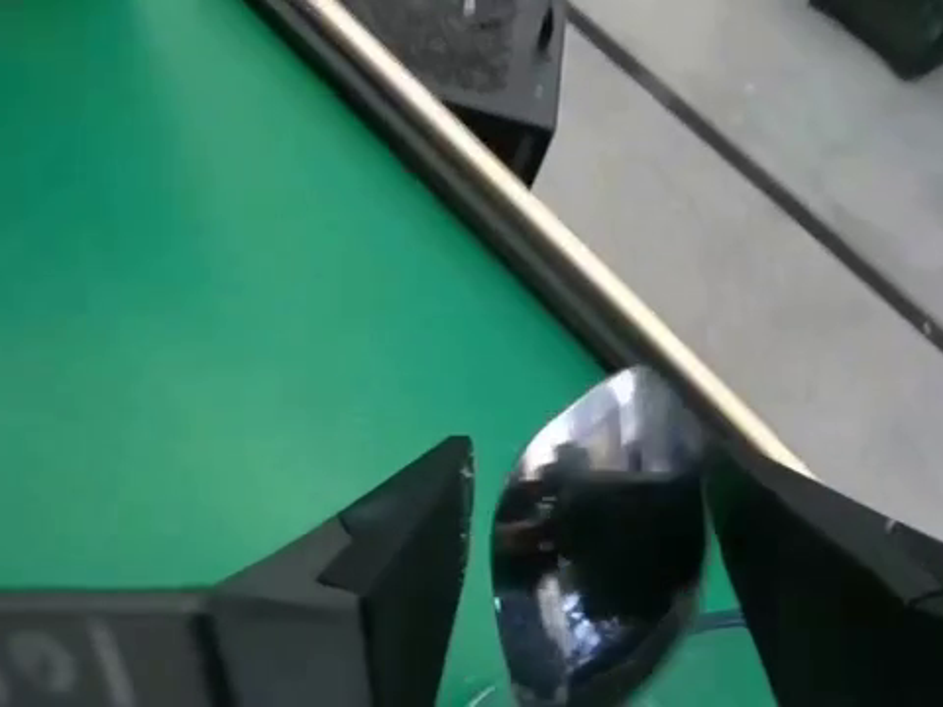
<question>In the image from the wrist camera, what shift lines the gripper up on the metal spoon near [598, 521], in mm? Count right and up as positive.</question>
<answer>0, -5</answer>
